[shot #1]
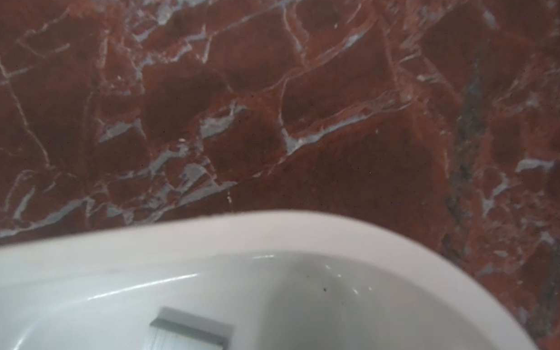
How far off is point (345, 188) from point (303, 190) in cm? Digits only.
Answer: 1.6
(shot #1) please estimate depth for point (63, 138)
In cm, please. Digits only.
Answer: 11.4
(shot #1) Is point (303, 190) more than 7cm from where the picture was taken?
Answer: Yes.
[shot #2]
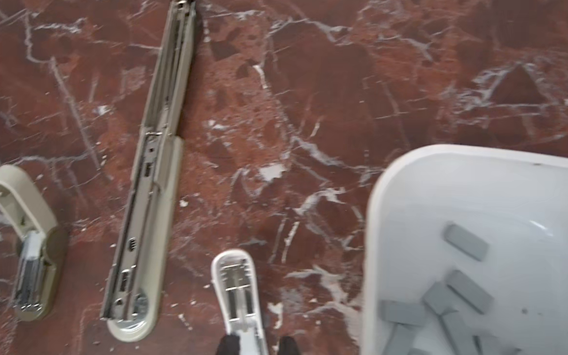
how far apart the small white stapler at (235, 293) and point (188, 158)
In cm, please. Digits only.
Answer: 11.9
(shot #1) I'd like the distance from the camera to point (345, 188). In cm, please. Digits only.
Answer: 11.3
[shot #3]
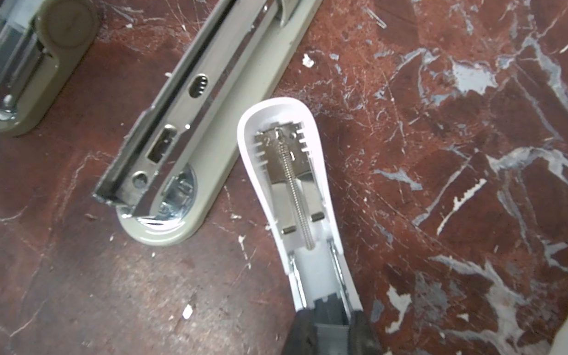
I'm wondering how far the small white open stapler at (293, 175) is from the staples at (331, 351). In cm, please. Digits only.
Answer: 5.6
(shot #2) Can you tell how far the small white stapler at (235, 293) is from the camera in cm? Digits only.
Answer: 22.2
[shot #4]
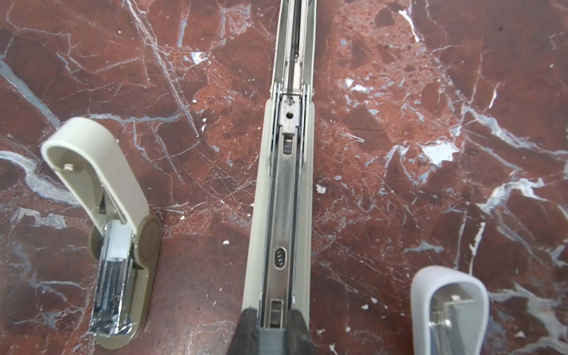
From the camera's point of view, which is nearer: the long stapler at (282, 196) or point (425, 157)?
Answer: long stapler at (282, 196)
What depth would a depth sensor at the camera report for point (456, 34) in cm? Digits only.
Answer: 19.1
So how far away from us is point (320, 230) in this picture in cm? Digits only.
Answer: 15.7
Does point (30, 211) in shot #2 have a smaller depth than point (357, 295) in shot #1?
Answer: No.
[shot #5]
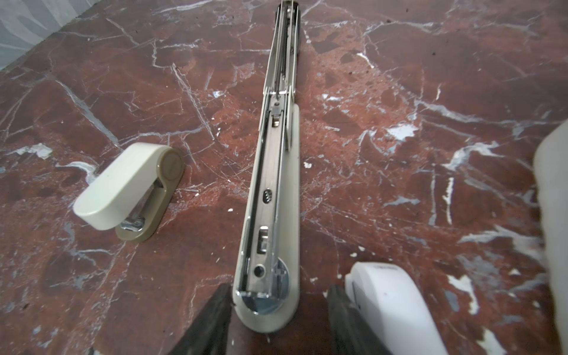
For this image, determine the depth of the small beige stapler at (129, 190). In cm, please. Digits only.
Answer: 12.1
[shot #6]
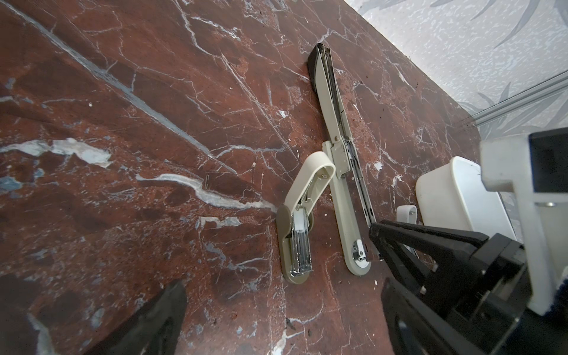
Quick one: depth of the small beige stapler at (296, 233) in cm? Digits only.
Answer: 17.9
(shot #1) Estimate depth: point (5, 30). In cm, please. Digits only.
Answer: 11.7
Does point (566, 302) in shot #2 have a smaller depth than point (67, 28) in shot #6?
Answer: No.
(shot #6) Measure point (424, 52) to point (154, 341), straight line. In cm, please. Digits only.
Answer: 77.0
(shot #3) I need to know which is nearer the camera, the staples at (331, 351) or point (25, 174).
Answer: staples at (331, 351)
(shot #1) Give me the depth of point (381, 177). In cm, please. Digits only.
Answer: 11.4
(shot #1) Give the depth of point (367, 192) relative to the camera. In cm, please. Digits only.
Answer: 11.3
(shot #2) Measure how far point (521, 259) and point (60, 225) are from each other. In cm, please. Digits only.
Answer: 35.6
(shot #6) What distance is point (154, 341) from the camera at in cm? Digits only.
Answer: 7.9
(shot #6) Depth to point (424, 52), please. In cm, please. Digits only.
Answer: 56.6
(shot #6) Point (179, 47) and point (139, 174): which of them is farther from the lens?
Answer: point (179, 47)
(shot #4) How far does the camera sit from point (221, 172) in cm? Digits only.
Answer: 16.4
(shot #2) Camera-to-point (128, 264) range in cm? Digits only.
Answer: 22.8
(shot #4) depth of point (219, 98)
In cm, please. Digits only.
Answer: 17.7
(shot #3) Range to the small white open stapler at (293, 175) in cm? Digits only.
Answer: 11.8
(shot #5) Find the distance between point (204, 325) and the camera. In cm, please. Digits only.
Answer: 6.7
